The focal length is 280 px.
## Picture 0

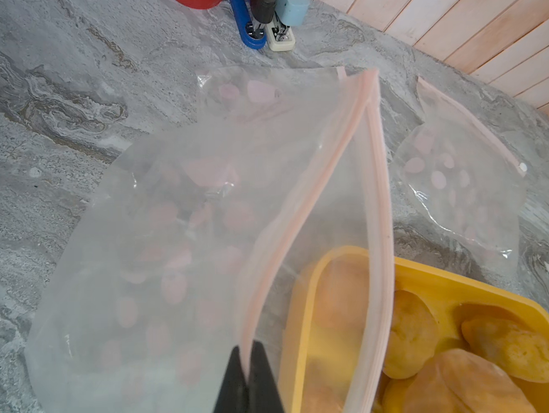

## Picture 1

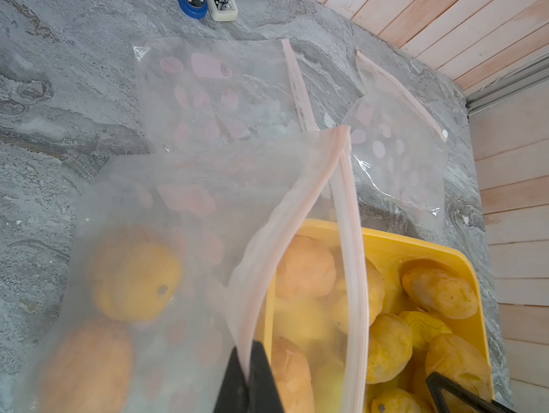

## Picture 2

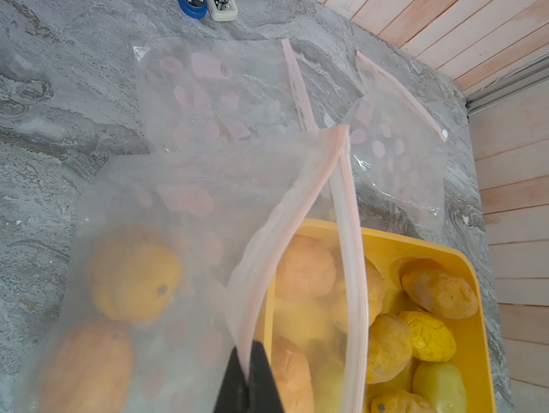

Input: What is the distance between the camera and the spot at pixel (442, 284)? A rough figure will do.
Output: 396 mm
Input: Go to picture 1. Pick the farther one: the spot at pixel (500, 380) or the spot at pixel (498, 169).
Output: The spot at pixel (498, 169)
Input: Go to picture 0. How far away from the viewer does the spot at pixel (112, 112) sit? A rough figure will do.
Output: 290 mm
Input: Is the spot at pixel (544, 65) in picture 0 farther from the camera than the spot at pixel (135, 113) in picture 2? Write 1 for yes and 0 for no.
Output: 1
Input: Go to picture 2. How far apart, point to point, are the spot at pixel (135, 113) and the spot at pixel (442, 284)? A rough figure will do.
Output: 429 mm
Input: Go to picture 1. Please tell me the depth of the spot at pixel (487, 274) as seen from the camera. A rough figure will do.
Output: 588 mm
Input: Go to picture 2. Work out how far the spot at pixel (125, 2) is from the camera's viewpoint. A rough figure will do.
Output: 299 mm
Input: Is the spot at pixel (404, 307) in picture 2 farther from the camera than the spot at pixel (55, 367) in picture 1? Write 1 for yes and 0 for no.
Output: 1
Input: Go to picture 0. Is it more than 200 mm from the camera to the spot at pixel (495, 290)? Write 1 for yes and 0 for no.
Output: 1
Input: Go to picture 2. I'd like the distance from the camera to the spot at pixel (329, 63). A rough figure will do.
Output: 460 mm
